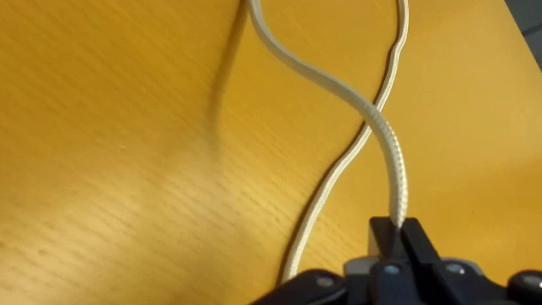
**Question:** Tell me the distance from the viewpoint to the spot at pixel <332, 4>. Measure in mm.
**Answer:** ~334 mm

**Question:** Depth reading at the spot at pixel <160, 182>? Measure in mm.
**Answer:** ~197 mm

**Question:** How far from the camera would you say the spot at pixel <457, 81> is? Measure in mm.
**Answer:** ~456 mm

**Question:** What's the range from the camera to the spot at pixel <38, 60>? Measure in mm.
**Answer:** ~180 mm

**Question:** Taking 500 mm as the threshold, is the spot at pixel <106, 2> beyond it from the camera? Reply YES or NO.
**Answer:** NO

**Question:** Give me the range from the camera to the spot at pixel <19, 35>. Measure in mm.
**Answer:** ~178 mm

